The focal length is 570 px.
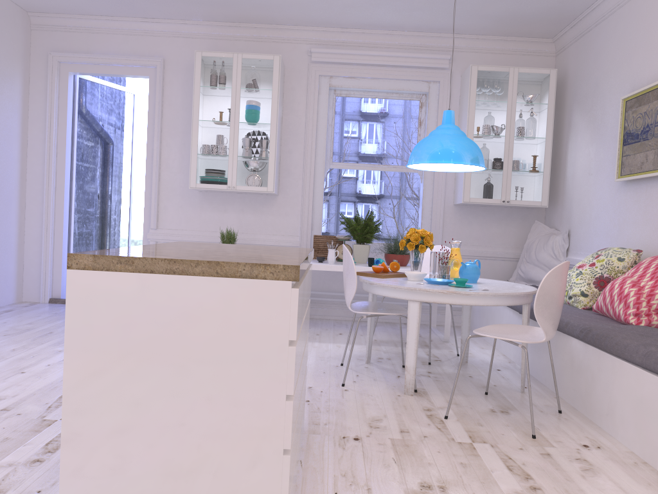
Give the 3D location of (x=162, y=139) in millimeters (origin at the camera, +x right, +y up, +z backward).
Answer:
(-1707, 1102, -5832)

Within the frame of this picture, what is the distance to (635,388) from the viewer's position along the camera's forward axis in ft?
8.55

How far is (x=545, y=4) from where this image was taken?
192 inches

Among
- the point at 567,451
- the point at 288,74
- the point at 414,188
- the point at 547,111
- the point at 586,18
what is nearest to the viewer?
the point at 567,451

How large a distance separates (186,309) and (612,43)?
440 centimetres

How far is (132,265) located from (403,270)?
11.4ft

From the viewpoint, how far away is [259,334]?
5.25 feet

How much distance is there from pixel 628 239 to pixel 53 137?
212 inches

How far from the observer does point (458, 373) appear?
9.58ft

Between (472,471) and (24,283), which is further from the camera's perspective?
(24,283)

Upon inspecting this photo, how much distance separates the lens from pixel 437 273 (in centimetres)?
392

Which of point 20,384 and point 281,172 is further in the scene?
point 281,172

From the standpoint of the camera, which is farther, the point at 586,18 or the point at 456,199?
the point at 456,199

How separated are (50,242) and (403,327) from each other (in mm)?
3702

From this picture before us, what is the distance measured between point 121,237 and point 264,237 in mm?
2029

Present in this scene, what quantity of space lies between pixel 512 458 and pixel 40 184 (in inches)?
209

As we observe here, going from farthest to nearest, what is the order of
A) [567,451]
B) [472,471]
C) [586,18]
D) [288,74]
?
[288,74] → [586,18] → [567,451] → [472,471]

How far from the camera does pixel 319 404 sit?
3.04 metres

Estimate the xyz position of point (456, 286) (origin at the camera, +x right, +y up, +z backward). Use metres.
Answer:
(0.77, -0.24, -3.43)

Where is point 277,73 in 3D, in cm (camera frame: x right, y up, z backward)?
(-49, 165, -540)

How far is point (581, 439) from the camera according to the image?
8.94 ft

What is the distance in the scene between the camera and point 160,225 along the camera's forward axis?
19.2 feet

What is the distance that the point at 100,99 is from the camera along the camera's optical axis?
6.37m
